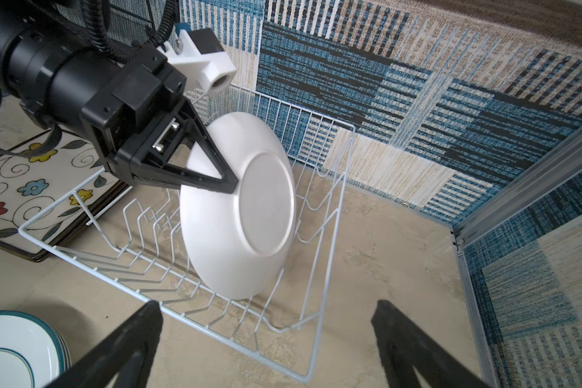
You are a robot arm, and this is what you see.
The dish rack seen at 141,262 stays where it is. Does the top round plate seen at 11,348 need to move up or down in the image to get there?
up
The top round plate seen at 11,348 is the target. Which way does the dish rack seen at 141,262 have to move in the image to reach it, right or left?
left
